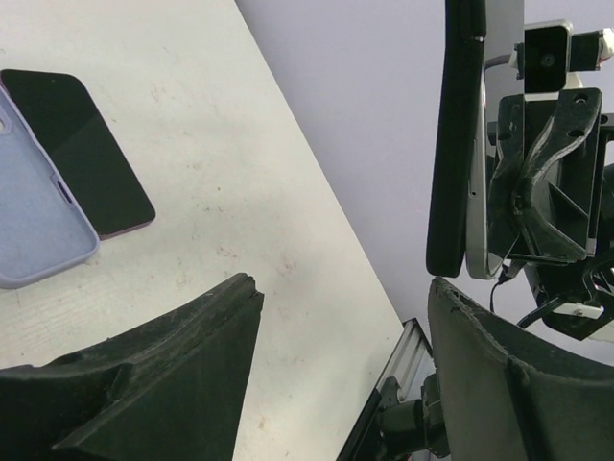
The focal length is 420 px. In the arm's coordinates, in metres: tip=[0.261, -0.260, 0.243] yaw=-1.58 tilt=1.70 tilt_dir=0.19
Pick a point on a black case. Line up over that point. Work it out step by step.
Black case: at (454, 144)
Going straight down, the gripper lands at: (4, 446)
Gap right in the image ≈ -0.018 m (as if seen from straight overhead; perspective puts the point's pixel right of the landing spot)
Gap up in the image ≈ 0.014 m
Image right, in the arm's axes = (cos(yaw), sin(yaw)) = (cos(-1.58), sin(-1.58)) = (-0.009, -1.000)
Image up, in the arm's axes = (-sin(yaw), cos(yaw)) = (1.000, -0.009)
Move = gap right * image right + gap up * image up = -0.018 * (-0.009, -1.000) + 0.014 * (1.000, -0.009) = (0.014, 0.018) m
New position = tip + move = (0.261, -0.260) + (0.014, 0.018) = (0.275, -0.242) m
Length of the move = sqrt(0.014^2 + 0.018^2) = 0.023 m
Already lined up (within 0.02 m)? 0.023 >= 0.02, so no
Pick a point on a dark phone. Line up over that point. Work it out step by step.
Dark phone: at (74, 149)
Going straight down, the gripper lands at: (4, 446)
Gap right in the image ≈ -0.091 m (as if seen from straight overhead; perspective puts the point's pixel right of the landing spot)
Gap up in the image ≈ 0.204 m
Image right, in the arm's axes = (cos(yaw), sin(yaw)) = (cos(-1.58), sin(-1.58)) = (-0.009, -1.000)
Image up, in the arm's axes = (-sin(yaw), cos(yaw)) = (1.000, -0.009)
Move = gap right * image right + gap up * image up = -0.091 * (-0.009, -1.000) + 0.204 * (1.000, -0.009) = (0.205, 0.089) m
New position = tip + move = (0.261, -0.260) + (0.205, 0.089) = (0.466, -0.171) m
Length of the move = sqrt(0.205^2 + 0.089^2) = 0.223 m
Already lined up (within 0.02 m)? 0.223 >= 0.02, so no
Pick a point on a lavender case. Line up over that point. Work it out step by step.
Lavender case: at (8, 201)
Going straight down, the gripper lands at: (4, 446)
Gap right in the image ≈ -0.092 m
Gap up in the image ≈ 0.129 m
Image right, in the arm's axes = (cos(yaw), sin(yaw)) = (cos(-1.58), sin(-1.58)) = (-0.009, -1.000)
Image up, in the arm's axes = (-sin(yaw), cos(yaw)) = (1.000, -0.009)
Move = gap right * image right + gap up * image up = -0.092 * (-0.009, -1.000) + 0.129 * (1.000, -0.009) = (0.130, 0.091) m
New position = tip + move = (0.261, -0.260) + (0.130, 0.091) = (0.391, -0.169) m
Length of the move = sqrt(0.130^2 + 0.091^2) = 0.159 m
Already lined up (within 0.02 m)? 0.159 >= 0.02, so no
